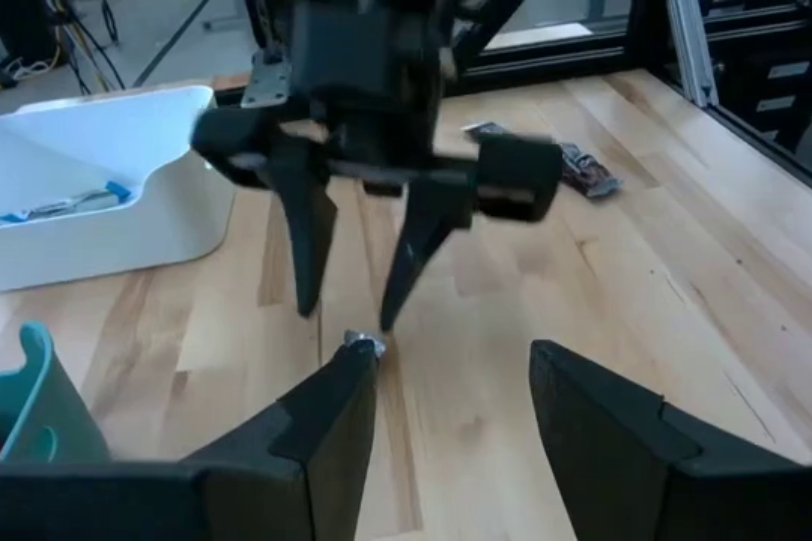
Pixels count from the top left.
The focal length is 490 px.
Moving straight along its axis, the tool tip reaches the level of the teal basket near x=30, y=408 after 5.3 centimeters.
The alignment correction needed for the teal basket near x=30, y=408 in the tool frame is 15.0 centimeters to the left and 5.1 centimeters down.
